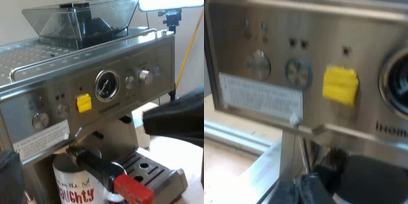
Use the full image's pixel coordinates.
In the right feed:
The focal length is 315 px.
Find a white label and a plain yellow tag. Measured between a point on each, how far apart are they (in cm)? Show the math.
White label: at (260, 95), depth ≈ 22.6 cm
Plain yellow tag: at (339, 84), depth ≈ 19.1 cm
Offset in the image plane ≈ 5.1 cm
Depth offset = 22.6 - 19.1 = 3.5 cm
Distance = sqrt(offset in the image plane^2 + depth offset^2) = sqrt(5.1^2 + 3.5^2) = 6.2 cm
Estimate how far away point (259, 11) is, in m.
0.194
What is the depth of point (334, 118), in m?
0.208
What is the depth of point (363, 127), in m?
0.201
